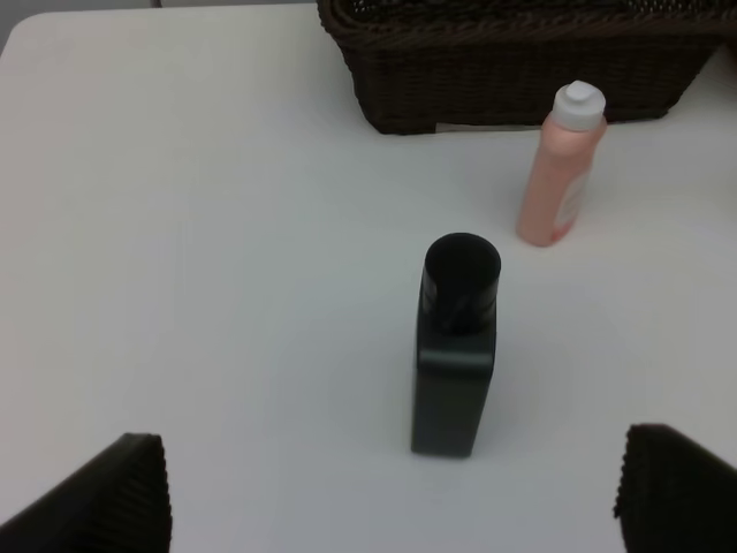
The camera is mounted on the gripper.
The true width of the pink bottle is 0.033 m.
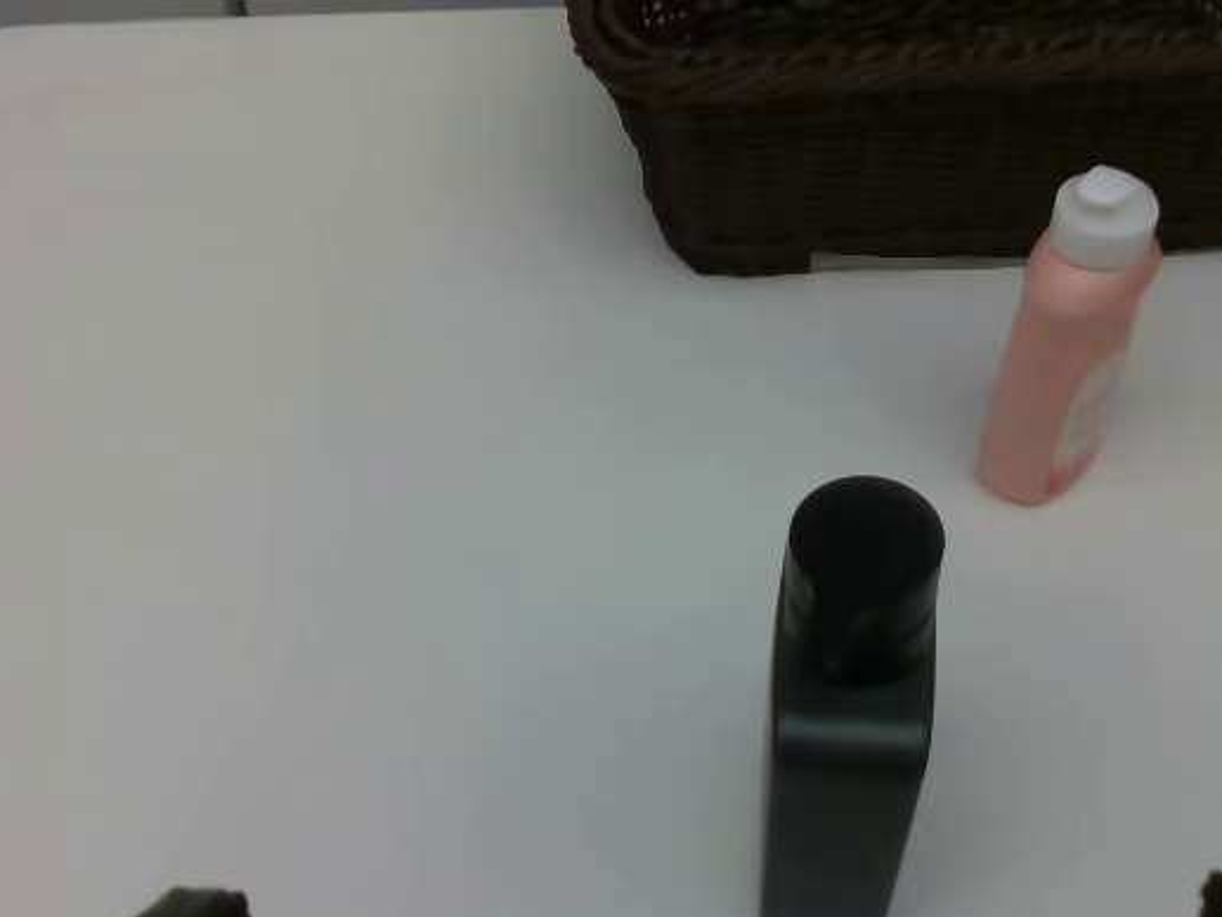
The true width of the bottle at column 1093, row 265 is 0.031 m.
